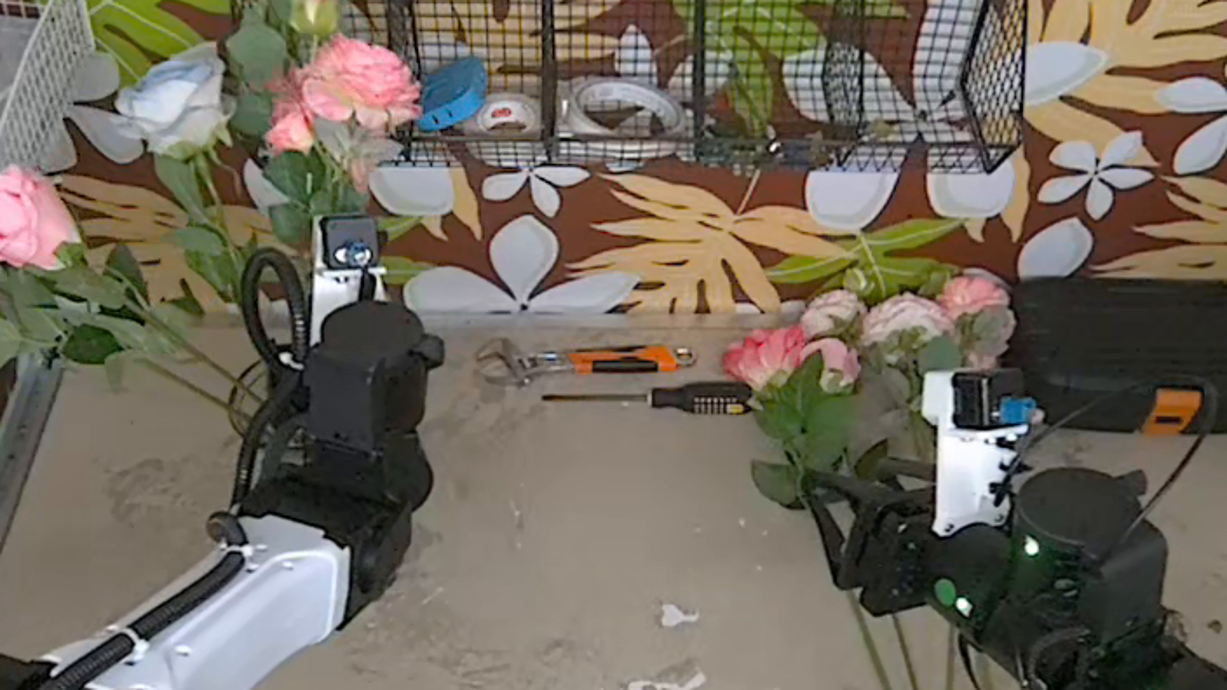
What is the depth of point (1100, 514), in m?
0.610
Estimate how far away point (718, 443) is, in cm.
114.6
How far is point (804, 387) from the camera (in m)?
1.124
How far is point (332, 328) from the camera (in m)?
0.700
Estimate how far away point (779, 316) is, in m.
1.272
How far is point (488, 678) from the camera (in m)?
0.996
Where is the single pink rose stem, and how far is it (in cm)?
(833, 319), 118.0 cm
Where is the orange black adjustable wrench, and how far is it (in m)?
(495, 356), 1.197 m
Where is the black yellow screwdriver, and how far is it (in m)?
(732, 398), 1.142 m
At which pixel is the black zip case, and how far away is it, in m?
(1177, 352), 1.203 m
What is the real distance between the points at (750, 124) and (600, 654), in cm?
47.4
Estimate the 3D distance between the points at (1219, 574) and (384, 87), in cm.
77.6
